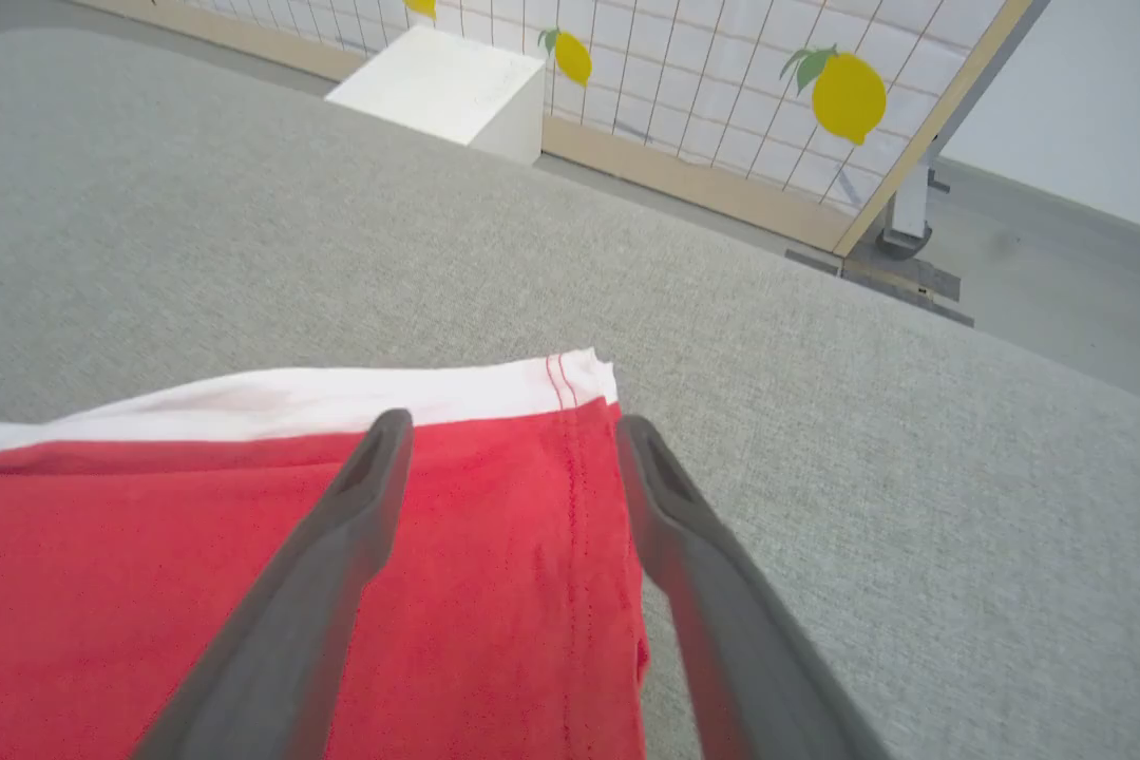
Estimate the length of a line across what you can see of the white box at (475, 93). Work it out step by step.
Actual span ≈ 25.0 cm
Edges: (370, 60), (542, 115)
Apparent span = √((542 - 370)² + (115 - 60)²) = 181 px
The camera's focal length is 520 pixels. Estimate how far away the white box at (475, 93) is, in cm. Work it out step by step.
Depth = focal length · actual span / apparent span = 520 · 25.0 / 181 = 71.8 cm
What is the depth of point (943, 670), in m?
0.144
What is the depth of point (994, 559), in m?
0.161
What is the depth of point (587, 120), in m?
0.739
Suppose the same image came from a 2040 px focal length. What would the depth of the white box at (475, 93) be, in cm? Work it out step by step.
Depth = focal length · actual span / apparent span = 2040 · 25.0 / 181 = 281.8 cm
